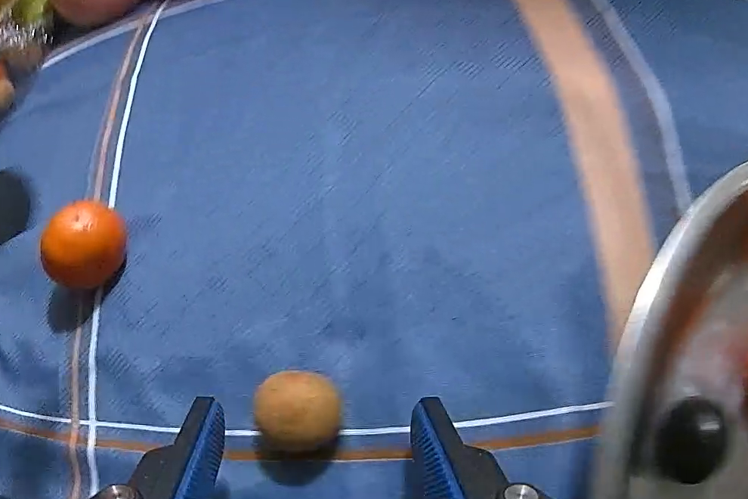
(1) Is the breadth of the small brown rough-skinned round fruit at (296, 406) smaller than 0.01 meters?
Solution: No
